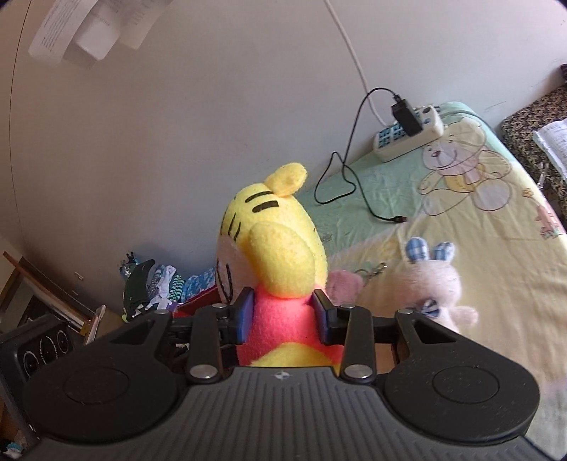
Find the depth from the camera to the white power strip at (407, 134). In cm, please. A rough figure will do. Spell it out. forty-six centimetres
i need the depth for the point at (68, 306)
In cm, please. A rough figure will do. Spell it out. one hundred fifty-eight centimetres
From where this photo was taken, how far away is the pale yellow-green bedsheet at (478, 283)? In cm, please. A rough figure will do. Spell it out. twenty-five centimetres
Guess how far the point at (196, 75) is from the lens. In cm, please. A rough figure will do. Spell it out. fifty-four centimetres
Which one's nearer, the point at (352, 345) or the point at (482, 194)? the point at (352, 345)
